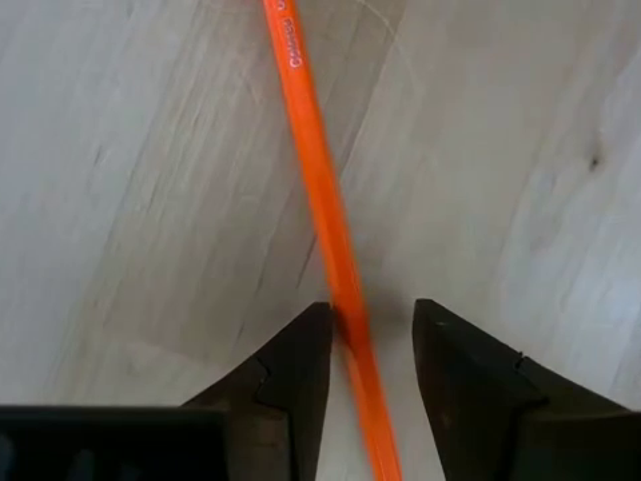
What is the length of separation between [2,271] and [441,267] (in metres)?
0.083

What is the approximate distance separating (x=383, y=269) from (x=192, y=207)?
39 millimetres

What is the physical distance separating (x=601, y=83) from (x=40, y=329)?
122 millimetres

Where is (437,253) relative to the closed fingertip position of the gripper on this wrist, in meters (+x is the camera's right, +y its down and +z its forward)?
(0.014, -0.018, -0.022)

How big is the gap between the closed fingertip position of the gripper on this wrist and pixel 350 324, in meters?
0.021

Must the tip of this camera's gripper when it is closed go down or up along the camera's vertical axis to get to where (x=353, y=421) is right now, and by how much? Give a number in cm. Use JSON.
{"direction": "down", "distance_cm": 1.8}

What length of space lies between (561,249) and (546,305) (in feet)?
0.041

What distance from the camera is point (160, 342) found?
0.082 meters

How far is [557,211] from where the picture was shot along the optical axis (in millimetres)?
91

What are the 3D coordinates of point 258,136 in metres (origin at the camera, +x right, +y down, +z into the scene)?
(-0.012, -0.020, 0.082)

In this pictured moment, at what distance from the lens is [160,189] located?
80mm

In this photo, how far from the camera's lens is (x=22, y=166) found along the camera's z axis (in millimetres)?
77

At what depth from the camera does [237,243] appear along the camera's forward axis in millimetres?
83

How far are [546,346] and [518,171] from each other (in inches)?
1.51

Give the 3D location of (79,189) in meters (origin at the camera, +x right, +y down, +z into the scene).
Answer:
(-0.044, -0.009, 0.079)

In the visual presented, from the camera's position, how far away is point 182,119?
8.0cm

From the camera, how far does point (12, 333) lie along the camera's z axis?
0.258 feet

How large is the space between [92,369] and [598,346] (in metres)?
0.105

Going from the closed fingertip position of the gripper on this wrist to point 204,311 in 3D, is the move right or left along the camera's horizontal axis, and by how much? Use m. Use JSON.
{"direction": "left", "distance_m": 0.032}

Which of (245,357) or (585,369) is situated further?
(585,369)

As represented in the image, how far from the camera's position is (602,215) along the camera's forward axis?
0.303 ft

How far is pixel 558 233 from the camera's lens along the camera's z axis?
9.1cm

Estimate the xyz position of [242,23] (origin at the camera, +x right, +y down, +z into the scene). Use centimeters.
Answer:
(-1.5, -4.0, 8.0)
